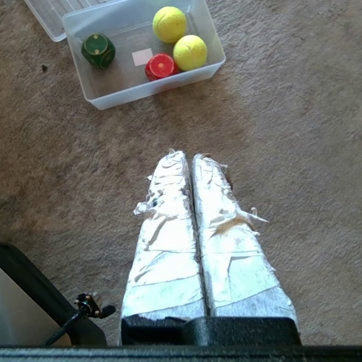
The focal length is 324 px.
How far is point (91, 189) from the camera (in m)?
0.631
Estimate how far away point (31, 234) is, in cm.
62.1
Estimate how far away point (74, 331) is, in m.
0.391
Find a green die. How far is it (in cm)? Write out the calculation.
Pixel: (98, 50)
Edge pixels: (87, 61), (110, 40)
Size in the image = sqrt((110 - 87)^2 + (61 - 40)^2) = 31 px
Actual size: about 5.9 cm
Depth = focal length * actual size / size in the image = 324 * 5.9 / 31 = 61.7 cm
